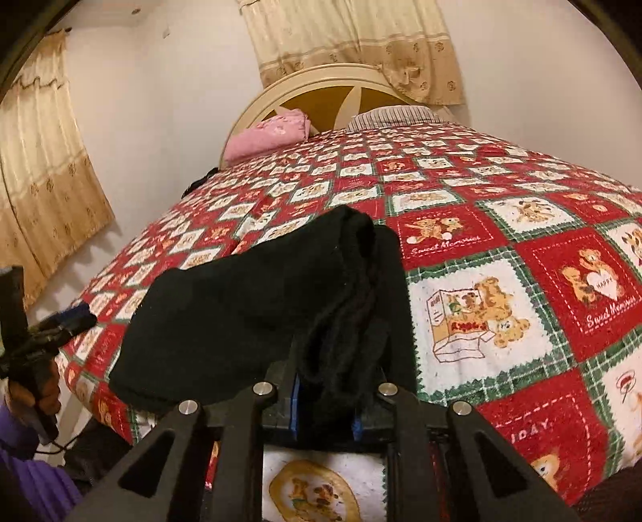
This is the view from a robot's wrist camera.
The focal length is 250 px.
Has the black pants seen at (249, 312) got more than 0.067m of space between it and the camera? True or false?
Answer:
true
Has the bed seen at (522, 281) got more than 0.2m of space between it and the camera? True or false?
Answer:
false
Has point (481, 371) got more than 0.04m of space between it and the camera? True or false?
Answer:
true
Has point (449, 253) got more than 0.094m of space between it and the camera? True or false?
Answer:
true
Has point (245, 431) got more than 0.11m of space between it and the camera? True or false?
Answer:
false
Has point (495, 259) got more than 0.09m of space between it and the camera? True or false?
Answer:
true
